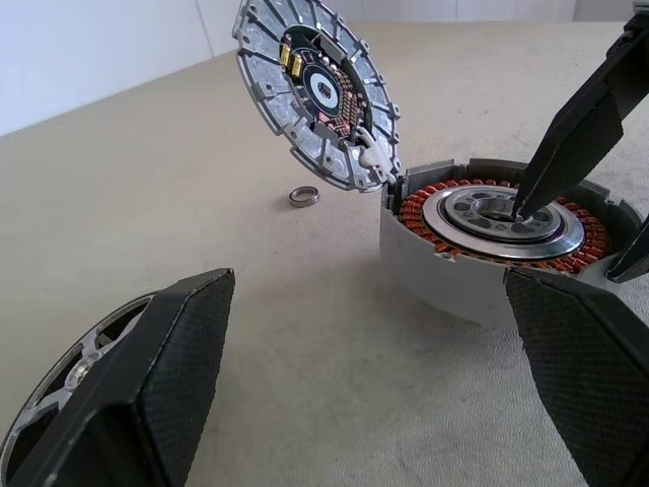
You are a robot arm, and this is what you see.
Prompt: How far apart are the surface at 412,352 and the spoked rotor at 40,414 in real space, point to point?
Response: It comes to 13 cm.

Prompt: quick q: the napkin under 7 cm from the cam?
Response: This photo doesn't show any napkin.

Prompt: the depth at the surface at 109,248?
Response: Looks like 24 cm.

